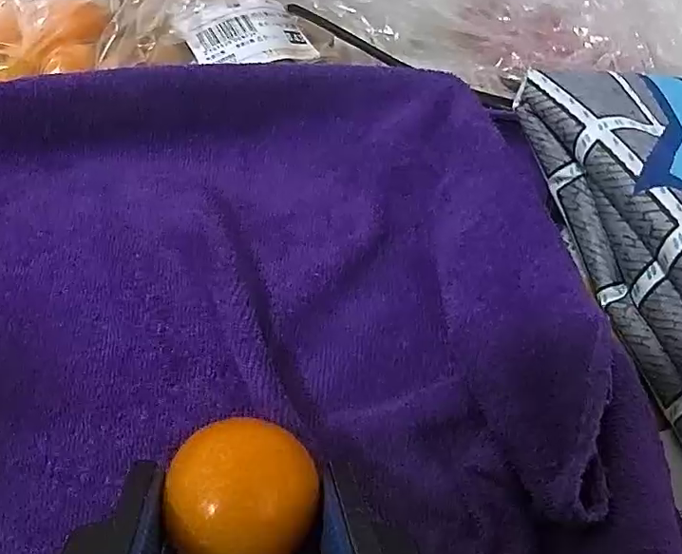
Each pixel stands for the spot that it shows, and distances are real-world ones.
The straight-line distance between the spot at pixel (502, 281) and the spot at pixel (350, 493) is 7.5 centimeters.
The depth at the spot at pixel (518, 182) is 16.6 centimeters.
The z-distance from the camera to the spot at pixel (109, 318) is 15.5 centimeters.
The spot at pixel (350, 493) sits 9.9 centimeters from the camera.
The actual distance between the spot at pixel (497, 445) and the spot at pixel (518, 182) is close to 7.7 centimeters.
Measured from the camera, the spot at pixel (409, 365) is 15.2 centimeters away.
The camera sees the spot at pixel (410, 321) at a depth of 16.3 centimeters.
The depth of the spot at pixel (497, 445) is 13.1 centimeters.
